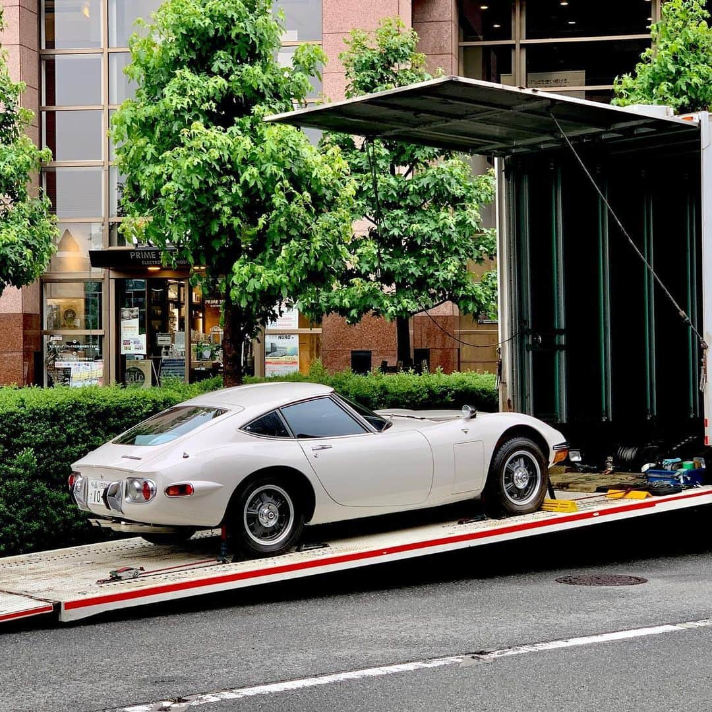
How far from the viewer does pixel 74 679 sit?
240 inches

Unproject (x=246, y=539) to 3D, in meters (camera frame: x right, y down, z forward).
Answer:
(-0.79, 1.32, 8.02)

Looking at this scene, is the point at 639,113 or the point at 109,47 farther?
the point at 109,47

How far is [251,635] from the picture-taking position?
7.09 m

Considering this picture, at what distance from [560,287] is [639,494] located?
2.75 meters

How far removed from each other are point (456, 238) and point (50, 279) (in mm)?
10012

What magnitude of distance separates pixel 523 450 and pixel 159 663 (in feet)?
13.2

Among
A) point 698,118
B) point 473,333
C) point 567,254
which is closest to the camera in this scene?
point 698,118

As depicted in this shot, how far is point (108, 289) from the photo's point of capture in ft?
79.5

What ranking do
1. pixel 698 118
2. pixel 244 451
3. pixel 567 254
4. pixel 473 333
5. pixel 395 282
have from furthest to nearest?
pixel 473 333 → pixel 395 282 → pixel 567 254 → pixel 698 118 → pixel 244 451

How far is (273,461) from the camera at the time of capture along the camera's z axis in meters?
8.12

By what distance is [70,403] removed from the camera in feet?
33.1

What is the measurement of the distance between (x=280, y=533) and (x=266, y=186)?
5954 mm

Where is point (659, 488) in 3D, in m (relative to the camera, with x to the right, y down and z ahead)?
(2.57, 1.13, 9.45)

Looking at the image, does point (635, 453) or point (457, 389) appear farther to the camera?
point (457, 389)

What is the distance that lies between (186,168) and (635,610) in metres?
7.46

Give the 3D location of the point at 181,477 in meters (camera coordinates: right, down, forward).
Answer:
(-1.22, 0.85, 7.77)

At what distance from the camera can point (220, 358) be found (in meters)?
24.3

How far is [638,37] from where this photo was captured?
83.9ft

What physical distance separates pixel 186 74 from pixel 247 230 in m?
1.97

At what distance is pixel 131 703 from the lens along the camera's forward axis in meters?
5.61

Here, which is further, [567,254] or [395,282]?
[395,282]

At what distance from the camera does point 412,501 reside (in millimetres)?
8766
